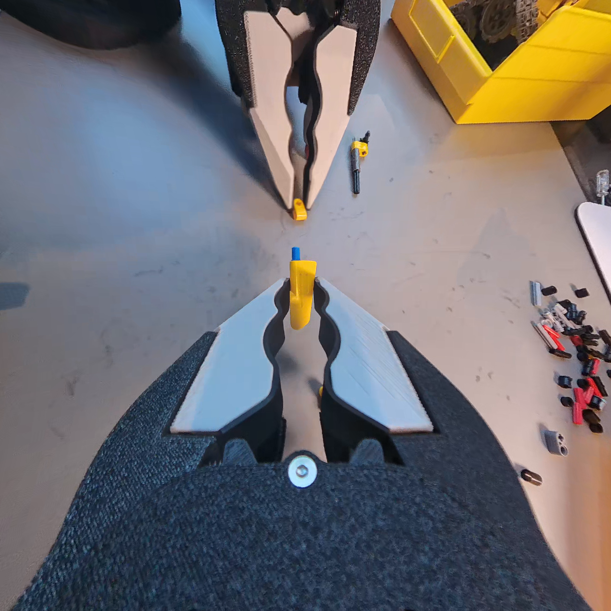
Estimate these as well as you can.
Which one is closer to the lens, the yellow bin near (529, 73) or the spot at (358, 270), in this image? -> The spot at (358, 270).
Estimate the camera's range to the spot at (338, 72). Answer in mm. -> 156 millimeters.
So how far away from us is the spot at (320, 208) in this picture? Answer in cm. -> 20.7 centimeters.
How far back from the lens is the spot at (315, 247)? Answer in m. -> 0.194 meters.
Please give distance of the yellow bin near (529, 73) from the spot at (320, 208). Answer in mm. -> 250 millimeters.
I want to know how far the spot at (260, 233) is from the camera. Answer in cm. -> 18.7 centimeters.
